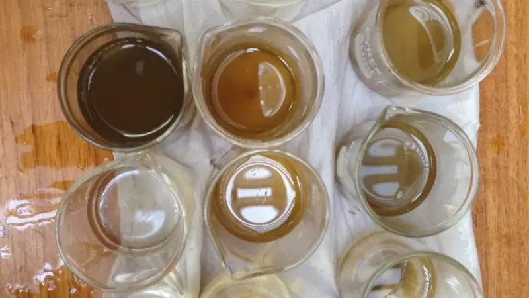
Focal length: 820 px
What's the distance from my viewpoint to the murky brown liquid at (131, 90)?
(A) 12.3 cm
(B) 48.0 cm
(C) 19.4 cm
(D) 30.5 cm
(B) 48.0 cm
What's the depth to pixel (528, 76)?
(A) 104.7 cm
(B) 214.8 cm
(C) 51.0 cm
(C) 51.0 cm
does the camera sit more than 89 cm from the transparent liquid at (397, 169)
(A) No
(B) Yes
(A) No
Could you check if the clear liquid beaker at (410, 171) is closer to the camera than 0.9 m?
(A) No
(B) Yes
(B) Yes
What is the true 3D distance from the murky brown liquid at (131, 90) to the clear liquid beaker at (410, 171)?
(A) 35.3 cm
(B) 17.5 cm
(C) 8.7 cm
(B) 17.5 cm
